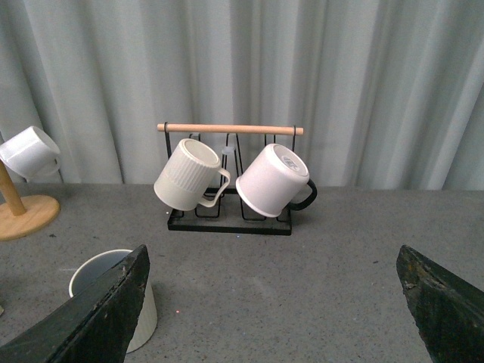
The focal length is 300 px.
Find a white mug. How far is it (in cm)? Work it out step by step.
Location: (189, 172)
Endpoints: (175, 209), (212, 149)
Apparent size = √((212 − 175)² + (209 − 149)²) = 70 px
Real size ≈ 11.6 cm
Distance = focal length × real size ÷ apparent size = 300 × 11.6 ÷ 70 = 49.7 cm
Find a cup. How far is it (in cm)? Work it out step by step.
Location: (277, 174)
Endpoints: (253, 210), (302, 161)
Apparent size = √((302 − 253)² + (210 − 161)²) = 69 px
Real size ≈ 11.2 cm
Distance = focal length × real size ÷ apparent size = 300 × 11.2 ÷ 69 = 48.7 cm
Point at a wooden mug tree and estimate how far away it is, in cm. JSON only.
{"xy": [26, 215], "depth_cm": 57.3}
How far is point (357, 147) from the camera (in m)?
0.659
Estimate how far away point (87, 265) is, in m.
0.338
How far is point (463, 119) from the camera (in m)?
0.596
